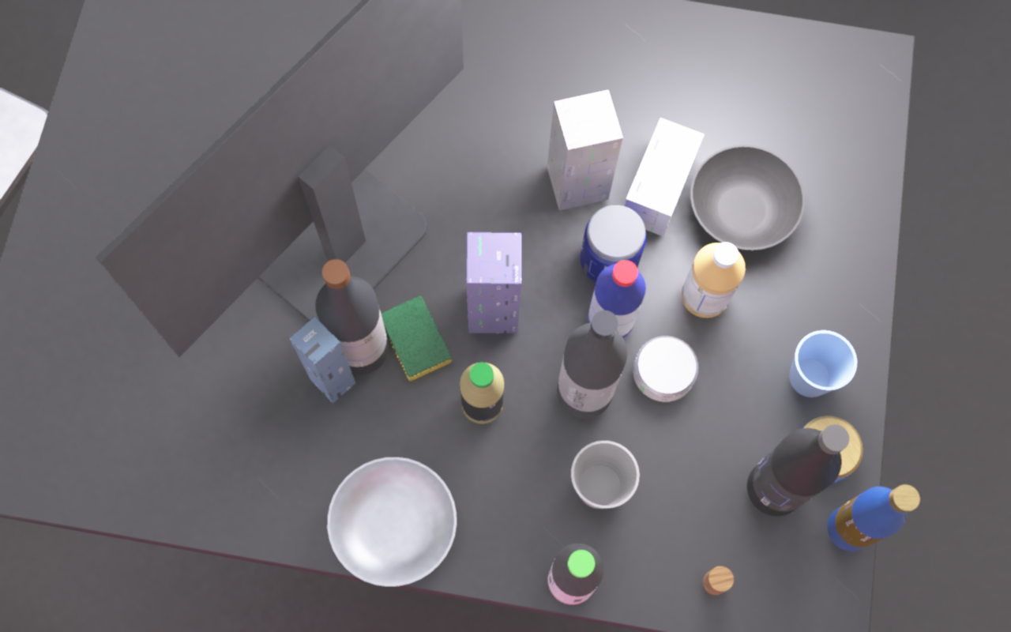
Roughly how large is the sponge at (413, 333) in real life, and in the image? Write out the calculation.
True size ≈ 10.2 cm
Endpoints: (399, 305), (431, 370)
Apparent size = √((431 − 399)² + (370 − 305)²) = 72 px
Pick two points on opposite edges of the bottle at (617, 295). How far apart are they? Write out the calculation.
True size ≈ 6.2 cm
Endpoints: (594, 287), (640, 304)
Apparent size = √((640 − 594)² + (304 − 287)²) = 49 px
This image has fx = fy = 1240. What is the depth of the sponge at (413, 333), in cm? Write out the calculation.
Depth = focal length × true size ÷ apparent size = 1240 × 10.2 ÷ 72 = 175.7 cm
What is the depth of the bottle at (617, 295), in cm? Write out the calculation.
Depth = focal length × true size ÷ apparent size = 1240 × 6.2 ÷ 49 = 156.9 cm
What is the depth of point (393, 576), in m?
1.58
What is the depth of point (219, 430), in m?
1.66
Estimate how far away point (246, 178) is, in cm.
136.6
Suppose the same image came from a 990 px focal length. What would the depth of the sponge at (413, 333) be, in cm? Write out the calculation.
Depth = focal length × true size ÷ apparent size = 990 × 10.2 ÷ 72 = 140.2 cm
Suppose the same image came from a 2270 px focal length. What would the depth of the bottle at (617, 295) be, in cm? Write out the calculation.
Depth = focal length × true size ÷ apparent size = 2270 × 6.2 ÷ 49 = 287.2 cm
